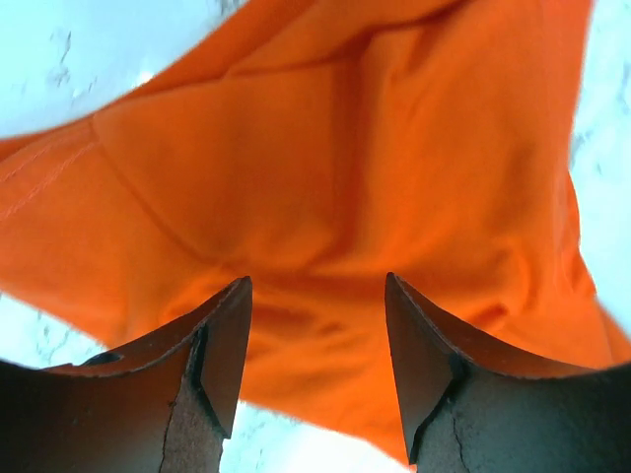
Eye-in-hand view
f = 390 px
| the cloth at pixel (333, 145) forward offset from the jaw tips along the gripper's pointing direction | 5.0 cm |
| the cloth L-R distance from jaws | right by 0.7 cm |
